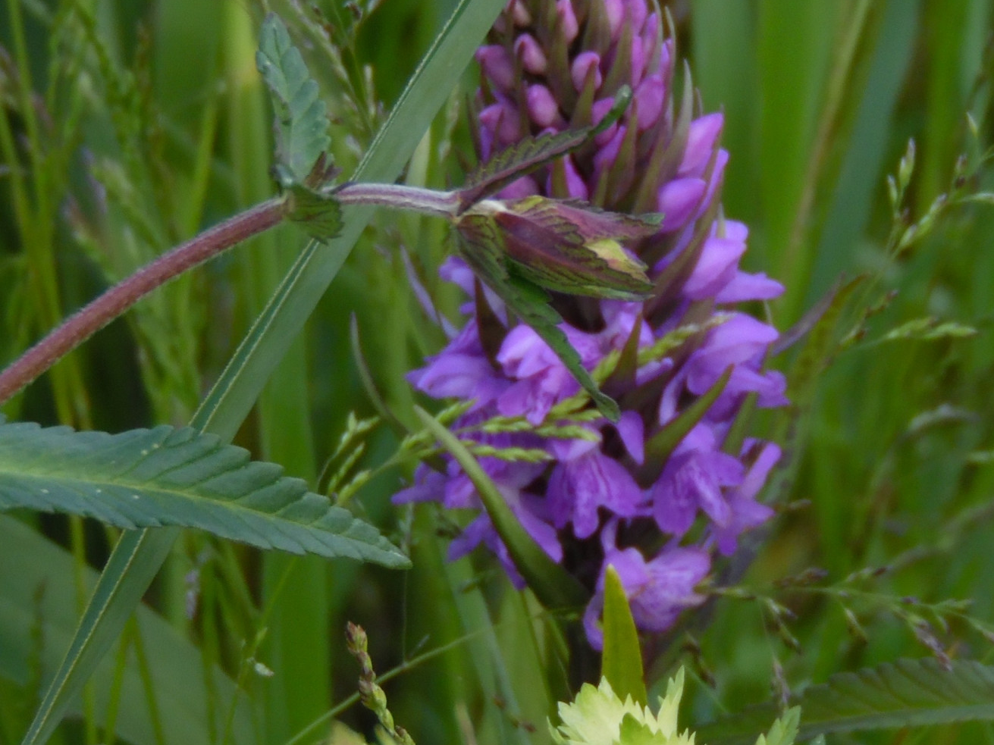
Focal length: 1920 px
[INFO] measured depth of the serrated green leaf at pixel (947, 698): 235 millimetres
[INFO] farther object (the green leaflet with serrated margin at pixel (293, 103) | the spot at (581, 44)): the spot at (581, 44)
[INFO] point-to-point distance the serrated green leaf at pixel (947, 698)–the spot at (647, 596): 48 millimetres
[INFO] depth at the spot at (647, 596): 265 millimetres
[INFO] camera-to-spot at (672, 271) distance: 269 millimetres
